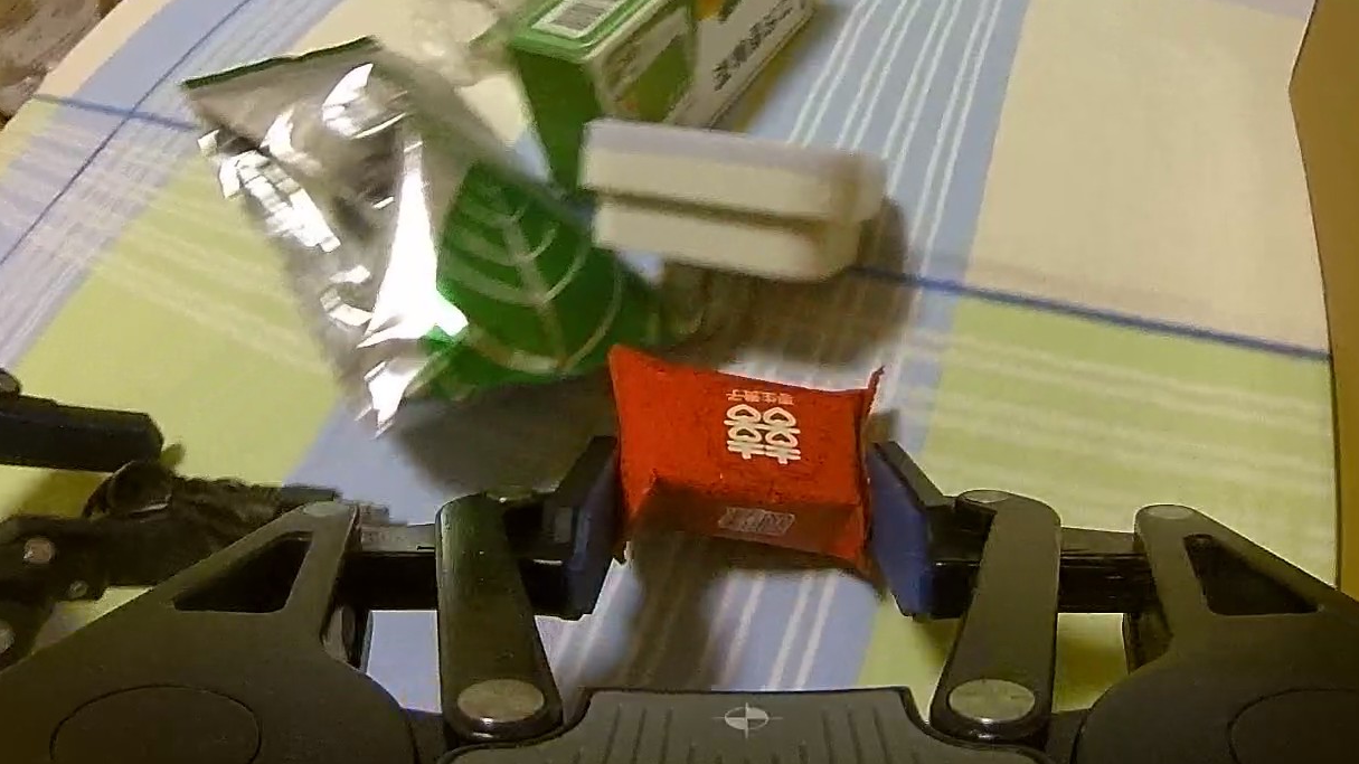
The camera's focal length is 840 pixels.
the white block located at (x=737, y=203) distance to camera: 16.9 cm
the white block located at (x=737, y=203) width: 2.8 cm
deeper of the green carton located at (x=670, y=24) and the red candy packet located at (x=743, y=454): the green carton
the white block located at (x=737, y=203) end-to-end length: 6.3 cm
